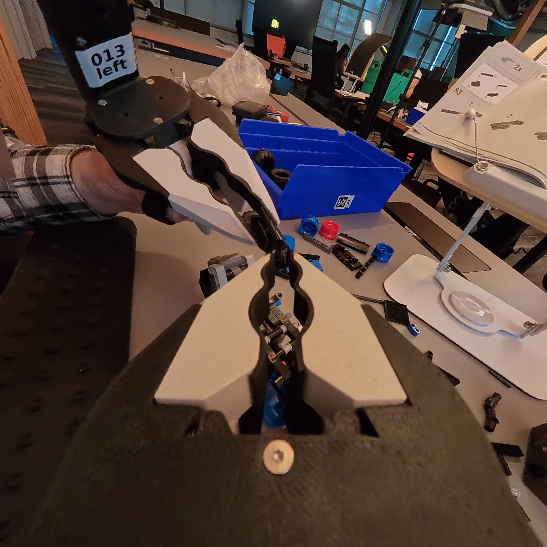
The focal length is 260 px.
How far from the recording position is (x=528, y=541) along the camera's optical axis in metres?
0.040

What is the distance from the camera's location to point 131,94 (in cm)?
20.0

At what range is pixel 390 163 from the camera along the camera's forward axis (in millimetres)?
542

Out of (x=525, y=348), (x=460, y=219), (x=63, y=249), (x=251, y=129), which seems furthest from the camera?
(x=460, y=219)

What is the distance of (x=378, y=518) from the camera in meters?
0.040

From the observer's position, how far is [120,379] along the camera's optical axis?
6.8 cm

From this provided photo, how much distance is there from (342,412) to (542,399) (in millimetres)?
380

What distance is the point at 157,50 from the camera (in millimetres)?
1429

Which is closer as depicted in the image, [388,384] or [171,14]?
[388,384]

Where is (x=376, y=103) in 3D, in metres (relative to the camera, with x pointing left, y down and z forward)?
(-0.392, -0.641, 0.971)

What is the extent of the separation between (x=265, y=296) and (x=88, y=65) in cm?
20.0

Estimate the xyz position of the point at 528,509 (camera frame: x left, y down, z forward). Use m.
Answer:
(-0.209, 0.194, 0.198)

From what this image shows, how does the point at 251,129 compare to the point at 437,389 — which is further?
the point at 251,129

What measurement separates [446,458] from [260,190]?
17.1cm

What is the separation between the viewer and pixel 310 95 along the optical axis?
8.715 feet

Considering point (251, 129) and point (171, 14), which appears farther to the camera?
point (171, 14)

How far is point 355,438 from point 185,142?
0.766ft

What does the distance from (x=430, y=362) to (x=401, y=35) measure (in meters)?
1.182

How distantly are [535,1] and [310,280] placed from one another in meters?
8.713

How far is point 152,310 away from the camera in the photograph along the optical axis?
0.270 meters

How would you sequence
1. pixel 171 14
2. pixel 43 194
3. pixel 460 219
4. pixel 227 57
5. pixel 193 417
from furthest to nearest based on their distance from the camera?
pixel 171 14
pixel 460 219
pixel 227 57
pixel 43 194
pixel 193 417

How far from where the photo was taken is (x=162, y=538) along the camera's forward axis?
3.9 cm

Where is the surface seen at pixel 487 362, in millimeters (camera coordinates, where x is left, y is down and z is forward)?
(-264, 110, 303)
